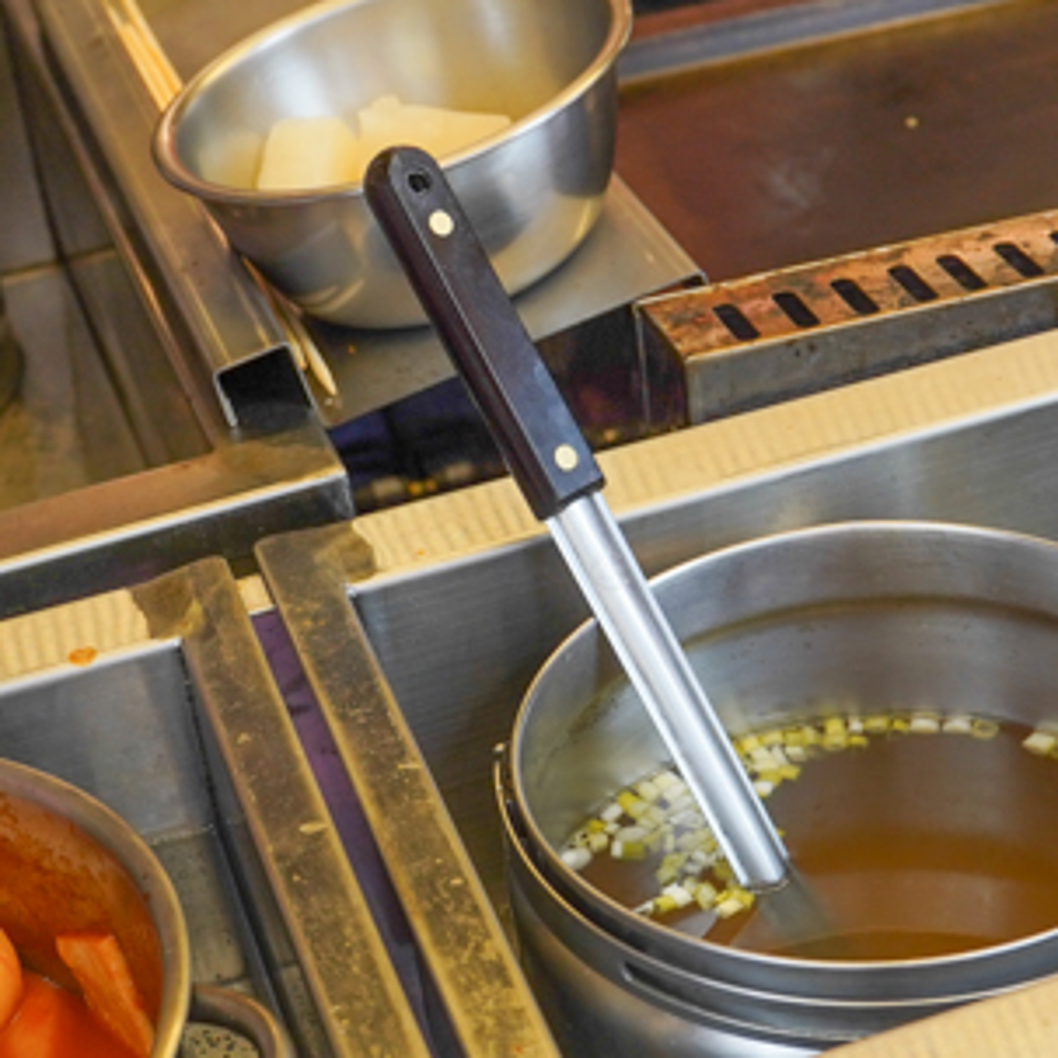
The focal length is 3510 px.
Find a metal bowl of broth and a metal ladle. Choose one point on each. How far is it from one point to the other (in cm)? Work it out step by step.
Metal bowl of broth: at (885, 808), depth ≈ 122.2 cm
Metal ladle: at (577, 518), depth ≈ 111.8 cm
Offset in the image plane ≈ 14.6 cm
Depth offset = 122.2 - 111.8 = 10.4 cm
Straight-line distance = √(offset in the image plane² + depth offset²) = √(14.6² + 10.4²) = 17.9 cm
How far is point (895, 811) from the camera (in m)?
1.221
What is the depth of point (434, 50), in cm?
151.7
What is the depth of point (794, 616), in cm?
124.2
